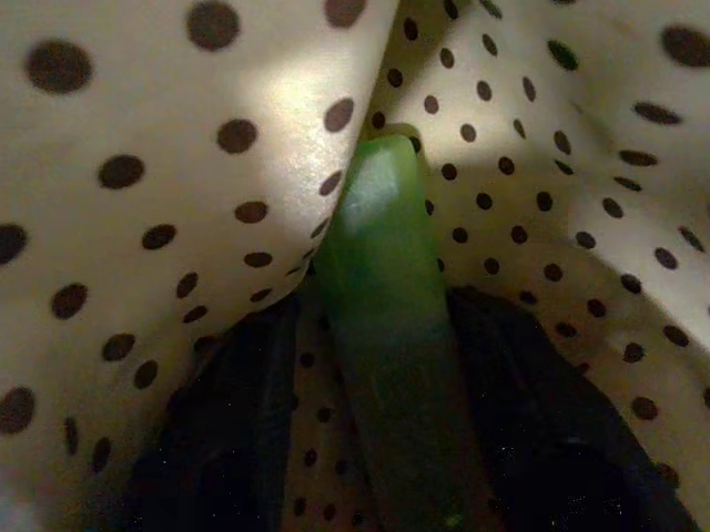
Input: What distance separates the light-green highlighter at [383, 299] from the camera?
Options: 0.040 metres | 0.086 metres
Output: 0.086 metres
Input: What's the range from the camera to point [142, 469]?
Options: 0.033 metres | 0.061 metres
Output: 0.061 metres
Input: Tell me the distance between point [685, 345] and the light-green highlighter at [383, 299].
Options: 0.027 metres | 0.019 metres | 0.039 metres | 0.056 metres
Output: 0.056 metres
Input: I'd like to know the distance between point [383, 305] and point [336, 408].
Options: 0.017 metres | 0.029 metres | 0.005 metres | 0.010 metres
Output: 0.029 metres
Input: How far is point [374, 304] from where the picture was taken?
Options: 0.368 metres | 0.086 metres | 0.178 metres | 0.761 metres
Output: 0.086 metres
